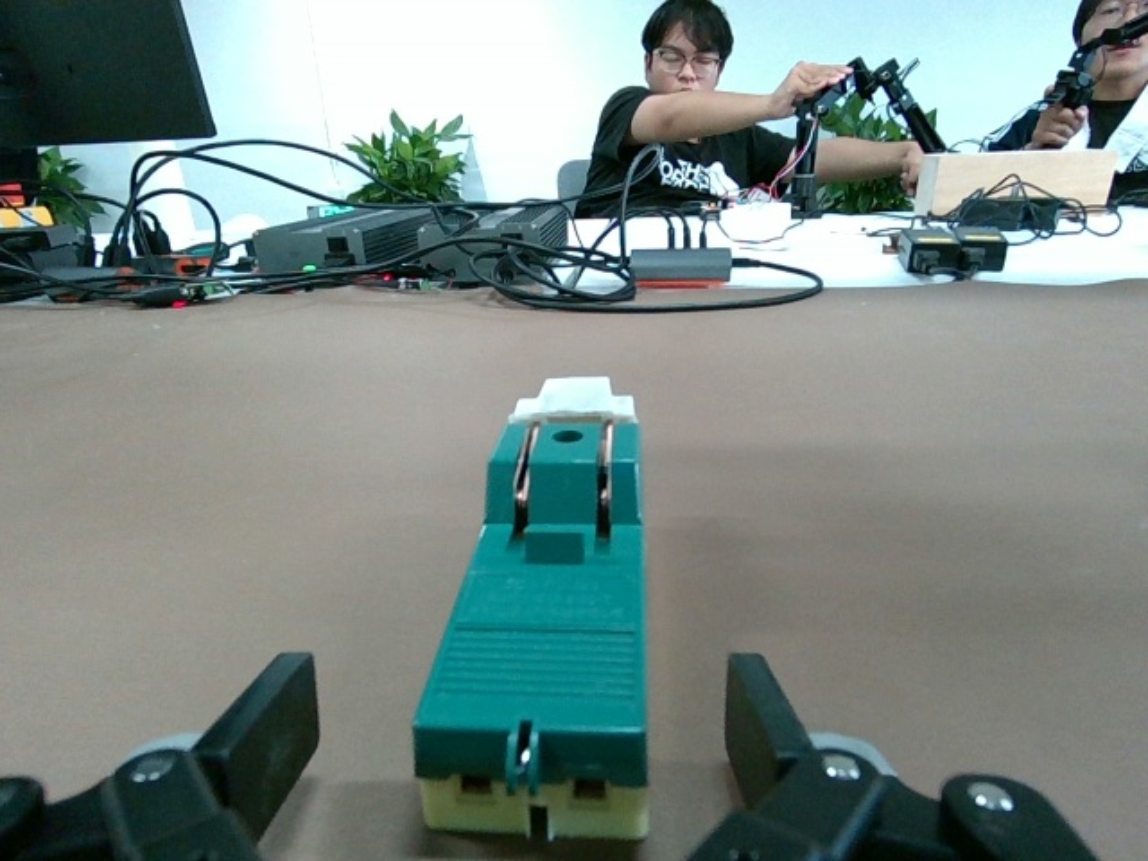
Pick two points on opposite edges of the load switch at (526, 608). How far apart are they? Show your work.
Actual size ≈ 4.2 cm
Opposite edges: (452, 608), (644, 608)
Size in the image = 644 - 452 = 192 px
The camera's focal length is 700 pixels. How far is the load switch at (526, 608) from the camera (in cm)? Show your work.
Distance from the camera = focal length × actual size / size in the image = 700 × 4.2 / 192 = 15.3 cm
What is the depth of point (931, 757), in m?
0.149
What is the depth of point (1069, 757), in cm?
14.7
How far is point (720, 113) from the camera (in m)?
1.394
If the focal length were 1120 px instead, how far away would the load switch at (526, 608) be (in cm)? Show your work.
Distance from the camera = focal length × actual size / size in the image = 1120 × 4.2 / 192 = 24.5 cm
